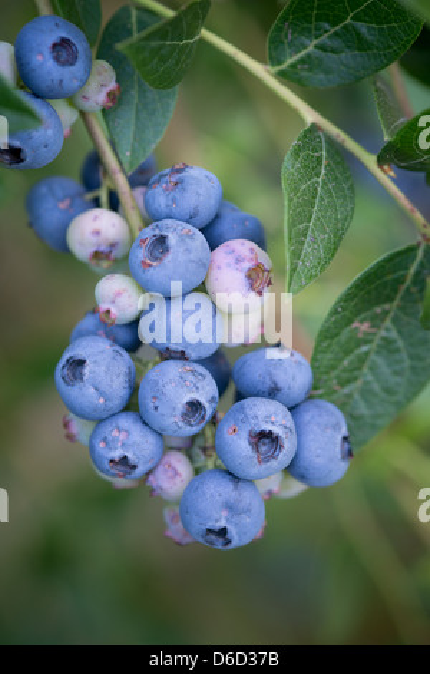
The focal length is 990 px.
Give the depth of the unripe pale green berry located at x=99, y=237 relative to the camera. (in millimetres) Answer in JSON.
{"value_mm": 187}
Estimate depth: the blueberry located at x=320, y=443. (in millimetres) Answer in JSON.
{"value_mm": 179}
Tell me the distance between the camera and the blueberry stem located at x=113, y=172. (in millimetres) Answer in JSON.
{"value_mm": 188}
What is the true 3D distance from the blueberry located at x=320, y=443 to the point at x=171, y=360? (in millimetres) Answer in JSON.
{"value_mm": 31}
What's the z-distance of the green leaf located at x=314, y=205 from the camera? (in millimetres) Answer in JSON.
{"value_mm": 180}
